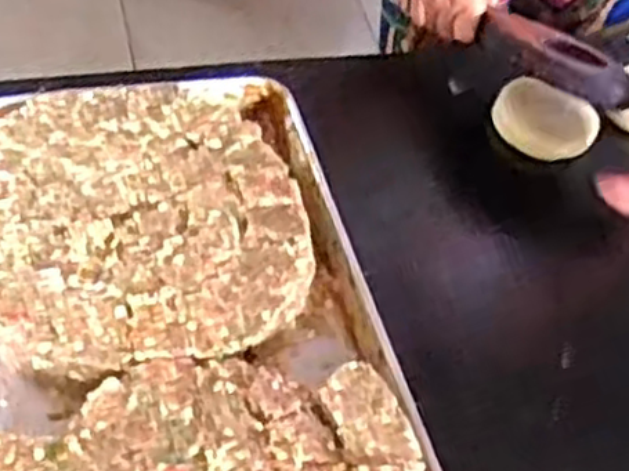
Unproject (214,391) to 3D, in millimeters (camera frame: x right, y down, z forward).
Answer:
(-76, 118, 676)

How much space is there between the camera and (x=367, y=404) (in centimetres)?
68.8

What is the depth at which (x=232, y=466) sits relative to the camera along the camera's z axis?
63.7 cm

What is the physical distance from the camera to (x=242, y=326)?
72.7 centimetres

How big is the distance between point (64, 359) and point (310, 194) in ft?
0.973

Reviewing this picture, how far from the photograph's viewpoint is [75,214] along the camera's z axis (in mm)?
759

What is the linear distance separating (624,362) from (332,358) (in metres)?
0.260

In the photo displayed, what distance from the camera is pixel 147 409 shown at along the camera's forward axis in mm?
655

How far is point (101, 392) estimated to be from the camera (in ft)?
2.160

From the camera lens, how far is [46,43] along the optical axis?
2476 millimetres

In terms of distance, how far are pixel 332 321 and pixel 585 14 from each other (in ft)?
2.132

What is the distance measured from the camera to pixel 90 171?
2.610ft

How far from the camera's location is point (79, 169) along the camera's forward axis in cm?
79.5

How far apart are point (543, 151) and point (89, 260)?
0.518 metres

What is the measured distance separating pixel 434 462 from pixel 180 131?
38.2 cm

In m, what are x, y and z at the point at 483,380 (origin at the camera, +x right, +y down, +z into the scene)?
(0.145, 0.128, 0.808)

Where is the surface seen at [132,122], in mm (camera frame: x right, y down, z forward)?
(-172, -105, 845)

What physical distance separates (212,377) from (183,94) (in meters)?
0.315
